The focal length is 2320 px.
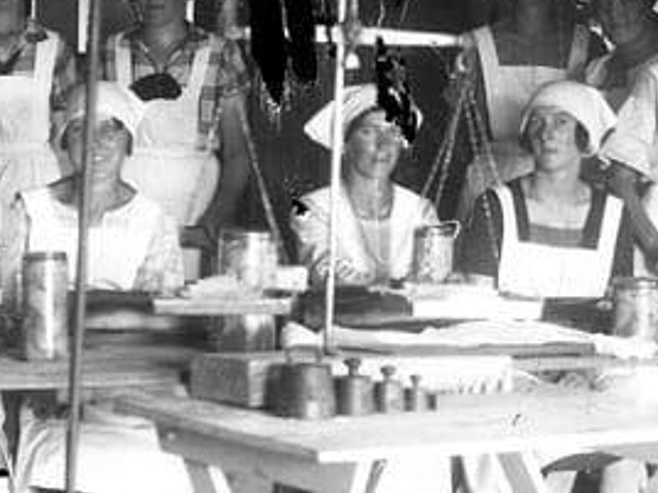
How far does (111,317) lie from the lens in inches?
191

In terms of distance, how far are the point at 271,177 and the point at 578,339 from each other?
302cm

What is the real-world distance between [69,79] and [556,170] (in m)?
1.76

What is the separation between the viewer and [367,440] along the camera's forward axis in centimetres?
362

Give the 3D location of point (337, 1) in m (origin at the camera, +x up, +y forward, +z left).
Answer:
(0.92, 8.69, -0.03)

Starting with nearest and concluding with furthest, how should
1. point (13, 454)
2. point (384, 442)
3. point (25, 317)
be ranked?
point (384, 442) → point (25, 317) → point (13, 454)

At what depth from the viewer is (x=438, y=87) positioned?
7.85 meters

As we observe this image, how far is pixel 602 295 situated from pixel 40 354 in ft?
5.41

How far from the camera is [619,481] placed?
5.82 metres

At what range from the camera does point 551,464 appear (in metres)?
5.63

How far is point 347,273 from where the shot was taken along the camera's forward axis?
6050 millimetres

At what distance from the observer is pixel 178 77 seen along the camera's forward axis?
7.00 meters

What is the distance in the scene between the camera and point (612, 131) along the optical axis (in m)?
6.60

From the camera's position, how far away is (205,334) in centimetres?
491

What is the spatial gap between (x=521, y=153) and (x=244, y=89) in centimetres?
90

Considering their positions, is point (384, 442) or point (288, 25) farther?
point (288, 25)

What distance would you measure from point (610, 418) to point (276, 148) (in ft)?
12.7

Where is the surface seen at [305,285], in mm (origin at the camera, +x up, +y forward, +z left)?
(-87, 5124, 52)

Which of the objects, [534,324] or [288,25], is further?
[288,25]

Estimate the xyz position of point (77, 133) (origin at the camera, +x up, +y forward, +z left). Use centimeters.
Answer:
(28, 580, 63)

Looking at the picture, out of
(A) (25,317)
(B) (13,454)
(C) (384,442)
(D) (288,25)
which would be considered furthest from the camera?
(D) (288,25)

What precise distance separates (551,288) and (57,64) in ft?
6.33

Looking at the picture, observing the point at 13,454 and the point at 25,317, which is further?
the point at 13,454
